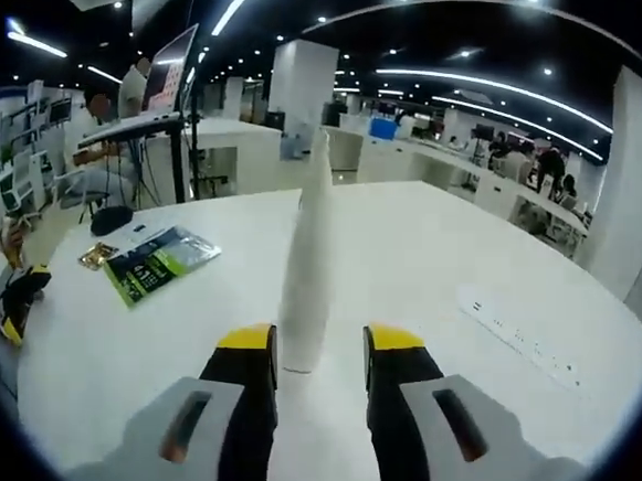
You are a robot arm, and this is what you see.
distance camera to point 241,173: 1.8 metres
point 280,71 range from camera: 3.6 metres
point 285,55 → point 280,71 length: 0.3 metres
